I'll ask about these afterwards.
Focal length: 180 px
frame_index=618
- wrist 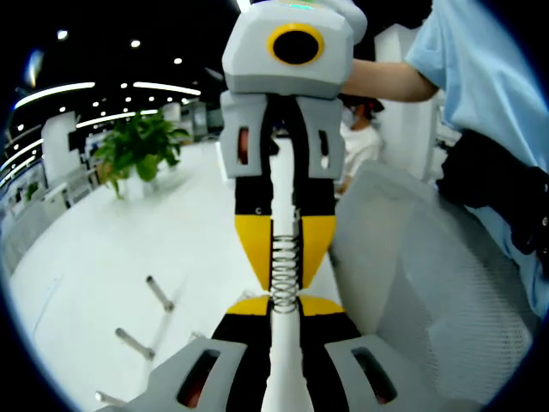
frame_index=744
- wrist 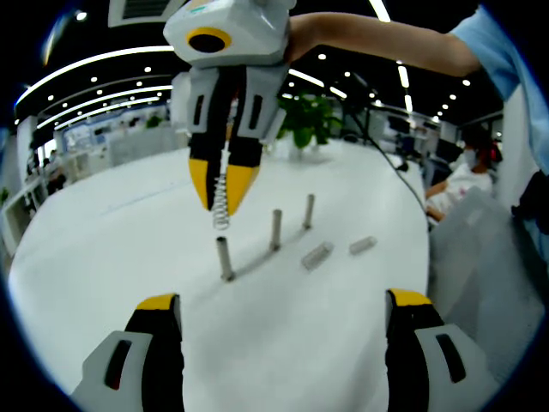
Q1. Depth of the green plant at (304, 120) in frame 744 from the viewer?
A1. ~60.4 cm

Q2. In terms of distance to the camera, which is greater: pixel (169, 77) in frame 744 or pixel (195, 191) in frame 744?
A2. pixel (169, 77) in frame 744

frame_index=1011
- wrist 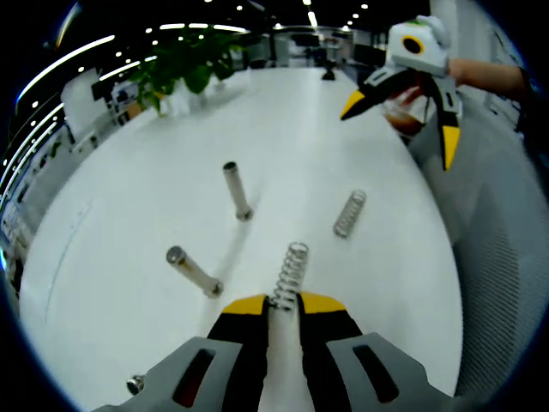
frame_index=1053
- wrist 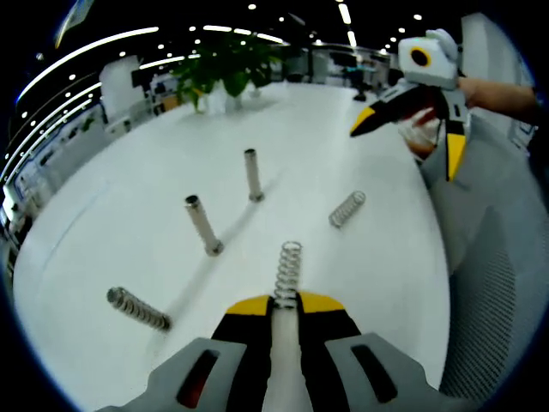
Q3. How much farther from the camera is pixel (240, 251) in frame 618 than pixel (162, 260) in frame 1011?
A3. 14.6 cm

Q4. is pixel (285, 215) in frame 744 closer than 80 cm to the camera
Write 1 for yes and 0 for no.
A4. 1

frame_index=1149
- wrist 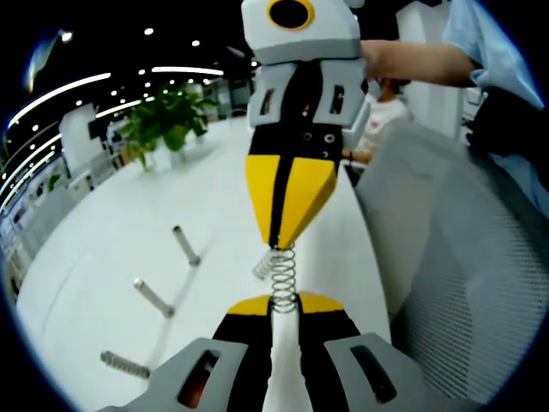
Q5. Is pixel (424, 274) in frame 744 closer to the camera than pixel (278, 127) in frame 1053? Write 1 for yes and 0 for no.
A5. 1

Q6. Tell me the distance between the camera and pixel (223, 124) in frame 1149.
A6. ~129.1 cm

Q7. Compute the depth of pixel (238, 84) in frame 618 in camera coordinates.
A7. ~9.0 cm

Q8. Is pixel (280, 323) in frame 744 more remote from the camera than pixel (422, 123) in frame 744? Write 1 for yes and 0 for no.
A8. 0

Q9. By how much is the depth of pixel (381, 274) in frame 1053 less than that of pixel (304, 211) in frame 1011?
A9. 4.4 cm

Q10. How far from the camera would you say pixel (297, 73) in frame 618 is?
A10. ~8.2 cm

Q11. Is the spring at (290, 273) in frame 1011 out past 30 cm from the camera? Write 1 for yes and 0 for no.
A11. 0

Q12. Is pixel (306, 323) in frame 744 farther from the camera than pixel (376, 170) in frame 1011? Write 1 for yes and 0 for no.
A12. 0

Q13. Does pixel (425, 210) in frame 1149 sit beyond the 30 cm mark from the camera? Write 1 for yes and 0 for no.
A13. 0

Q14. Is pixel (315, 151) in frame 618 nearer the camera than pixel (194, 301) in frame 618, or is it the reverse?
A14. pixel (315, 151) in frame 618

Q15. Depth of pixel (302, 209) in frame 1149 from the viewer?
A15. ~8.5 cm

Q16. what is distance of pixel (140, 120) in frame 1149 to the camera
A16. ~40.1 cm

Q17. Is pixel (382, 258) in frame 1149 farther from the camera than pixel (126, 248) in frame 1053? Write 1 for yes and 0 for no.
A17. 1

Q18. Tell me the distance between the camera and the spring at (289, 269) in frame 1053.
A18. ~13.6 cm

